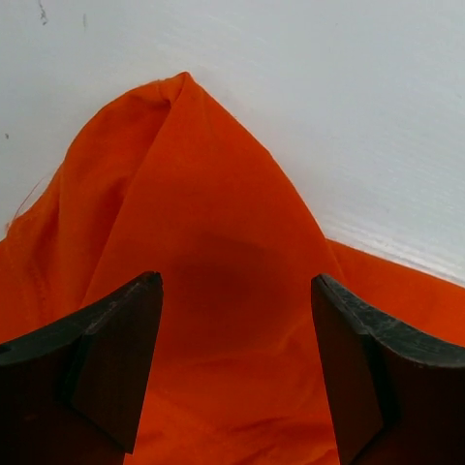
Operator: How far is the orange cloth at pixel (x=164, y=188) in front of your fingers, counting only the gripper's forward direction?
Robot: 5 cm
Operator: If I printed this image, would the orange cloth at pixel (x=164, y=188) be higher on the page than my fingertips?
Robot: yes
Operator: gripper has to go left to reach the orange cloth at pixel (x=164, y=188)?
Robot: yes
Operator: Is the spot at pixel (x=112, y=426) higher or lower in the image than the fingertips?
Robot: lower
